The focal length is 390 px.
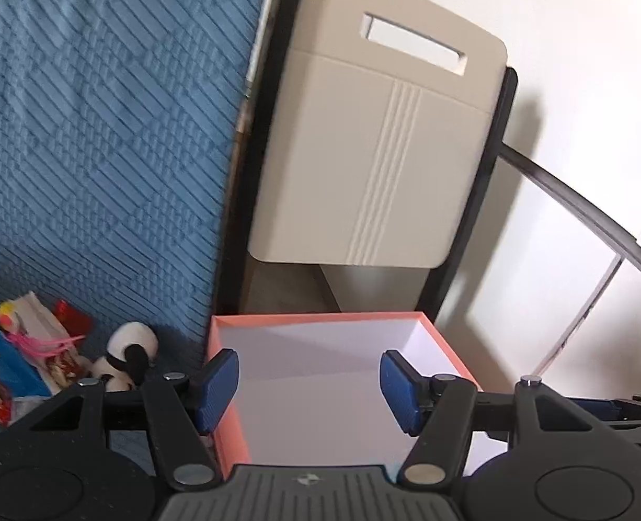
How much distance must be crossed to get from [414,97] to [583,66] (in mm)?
324

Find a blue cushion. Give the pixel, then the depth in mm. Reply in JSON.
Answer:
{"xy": [91, 137], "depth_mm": 324}

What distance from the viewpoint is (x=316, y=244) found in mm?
479

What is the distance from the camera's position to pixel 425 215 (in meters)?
0.515

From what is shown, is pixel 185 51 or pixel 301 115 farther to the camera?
pixel 301 115

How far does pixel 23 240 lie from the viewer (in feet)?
1.120

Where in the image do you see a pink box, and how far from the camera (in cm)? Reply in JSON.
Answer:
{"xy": [311, 319], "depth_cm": 50.5}

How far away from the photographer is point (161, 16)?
0.291 metres

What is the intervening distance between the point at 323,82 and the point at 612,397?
21.34 inches

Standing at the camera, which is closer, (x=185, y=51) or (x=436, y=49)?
(x=185, y=51)

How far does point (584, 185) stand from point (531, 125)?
0.155 meters

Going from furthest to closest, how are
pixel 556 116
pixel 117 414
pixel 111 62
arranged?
pixel 556 116, pixel 111 62, pixel 117 414

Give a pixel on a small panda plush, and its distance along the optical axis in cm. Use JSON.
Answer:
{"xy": [128, 357], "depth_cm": 39.9}

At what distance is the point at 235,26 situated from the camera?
0.313 meters

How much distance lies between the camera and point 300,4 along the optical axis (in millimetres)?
335

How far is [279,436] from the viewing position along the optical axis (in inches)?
17.36

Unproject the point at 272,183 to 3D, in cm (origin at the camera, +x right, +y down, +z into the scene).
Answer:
(-5.2, -8.4, 42.1)

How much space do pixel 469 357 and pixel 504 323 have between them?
109 millimetres

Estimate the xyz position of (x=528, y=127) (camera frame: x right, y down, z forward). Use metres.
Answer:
(0.355, -0.226, 0.574)

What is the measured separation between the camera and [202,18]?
302 mm
